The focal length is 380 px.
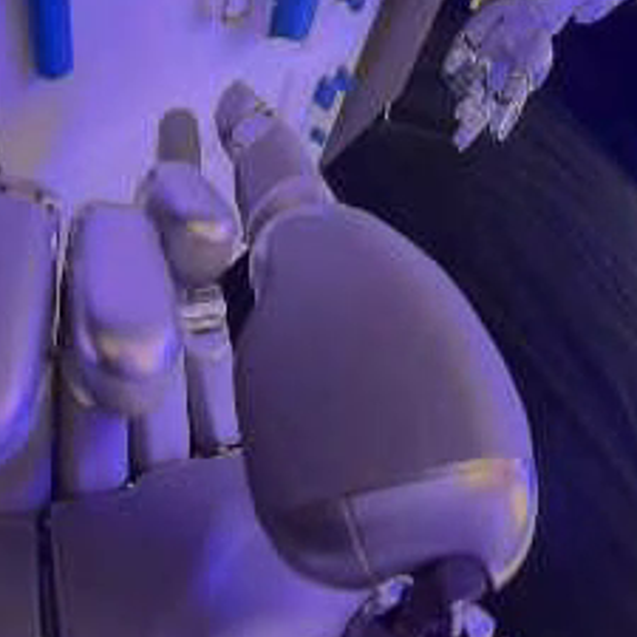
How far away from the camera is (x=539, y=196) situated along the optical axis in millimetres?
1537

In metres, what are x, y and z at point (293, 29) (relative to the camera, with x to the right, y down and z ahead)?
(-0.011, -0.135, 0.199)

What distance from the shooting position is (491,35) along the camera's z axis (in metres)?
0.357

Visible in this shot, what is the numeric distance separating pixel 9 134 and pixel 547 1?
458mm

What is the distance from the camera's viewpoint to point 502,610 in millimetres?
781

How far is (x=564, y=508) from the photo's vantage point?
959 mm

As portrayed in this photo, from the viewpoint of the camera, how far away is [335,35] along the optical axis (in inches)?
12.35

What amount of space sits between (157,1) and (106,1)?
28mm

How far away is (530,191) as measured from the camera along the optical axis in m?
1.529

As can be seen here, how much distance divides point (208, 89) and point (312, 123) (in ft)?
0.670

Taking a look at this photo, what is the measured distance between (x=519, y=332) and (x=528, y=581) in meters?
0.573

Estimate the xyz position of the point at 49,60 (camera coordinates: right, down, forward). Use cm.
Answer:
(-8.6, -6.5, 9.1)

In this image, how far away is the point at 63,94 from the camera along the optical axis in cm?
11.9

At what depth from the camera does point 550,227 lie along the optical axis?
4.829 ft

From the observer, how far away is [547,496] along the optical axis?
37.31 inches

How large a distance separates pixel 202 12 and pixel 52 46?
95 millimetres

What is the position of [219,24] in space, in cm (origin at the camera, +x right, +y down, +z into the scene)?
(-5.1, -12.8, 17.8)
